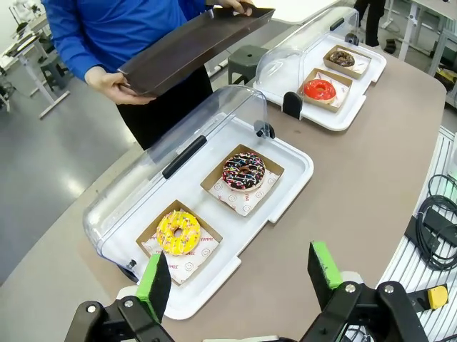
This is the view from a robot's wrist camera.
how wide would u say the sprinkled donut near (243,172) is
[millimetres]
92mm wide.
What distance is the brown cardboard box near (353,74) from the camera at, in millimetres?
Depth: 710mm.
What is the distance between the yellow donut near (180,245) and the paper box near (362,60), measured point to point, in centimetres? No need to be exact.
Close to 83cm.
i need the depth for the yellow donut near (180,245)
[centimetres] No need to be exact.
I'd estimate 50cm.
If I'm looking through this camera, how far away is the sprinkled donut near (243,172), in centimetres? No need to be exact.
It's about 56cm away.
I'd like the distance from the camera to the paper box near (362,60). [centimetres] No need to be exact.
Its depth is about 76cm.
